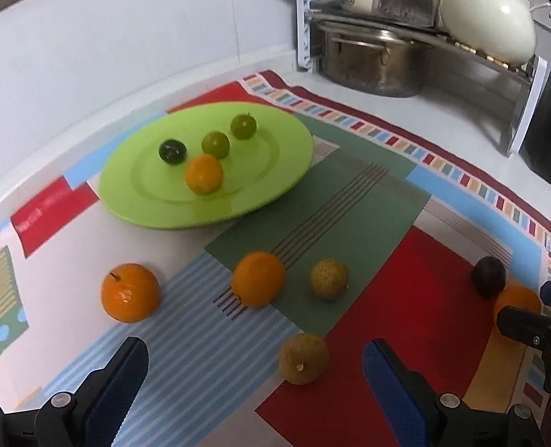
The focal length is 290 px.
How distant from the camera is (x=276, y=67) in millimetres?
460

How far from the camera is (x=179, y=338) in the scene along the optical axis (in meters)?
0.163

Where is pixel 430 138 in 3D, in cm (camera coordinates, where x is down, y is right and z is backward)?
(-11.8, 20.3, -33.3)

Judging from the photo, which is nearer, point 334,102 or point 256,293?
point 256,293

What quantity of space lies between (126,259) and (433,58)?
64.1 cm

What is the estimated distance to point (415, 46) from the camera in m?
0.350

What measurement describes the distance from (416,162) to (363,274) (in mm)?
171

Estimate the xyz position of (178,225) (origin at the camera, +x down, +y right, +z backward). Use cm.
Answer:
(0.0, -7.0, -20.4)

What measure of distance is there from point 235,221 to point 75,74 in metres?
0.263

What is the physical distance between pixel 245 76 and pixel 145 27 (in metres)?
0.181

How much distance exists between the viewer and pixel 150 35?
28.9cm

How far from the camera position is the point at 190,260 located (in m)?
0.205

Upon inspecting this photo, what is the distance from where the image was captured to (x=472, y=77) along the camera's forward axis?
0.430 metres

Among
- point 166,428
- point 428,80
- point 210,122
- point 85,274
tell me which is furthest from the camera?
point 428,80

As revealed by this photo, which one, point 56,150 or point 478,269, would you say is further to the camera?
point 56,150

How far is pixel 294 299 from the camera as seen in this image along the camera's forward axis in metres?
0.181

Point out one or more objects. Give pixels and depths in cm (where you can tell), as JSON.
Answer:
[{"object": "speckled yellow-brown fruit", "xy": [304, 359], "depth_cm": 13.3}, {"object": "cream pot", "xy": [490, 21]}, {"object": "green plate", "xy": [259, 196], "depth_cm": 22.5}, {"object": "small orange fruit", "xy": [204, 173], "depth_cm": 23.1}]

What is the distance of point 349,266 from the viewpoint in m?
0.198
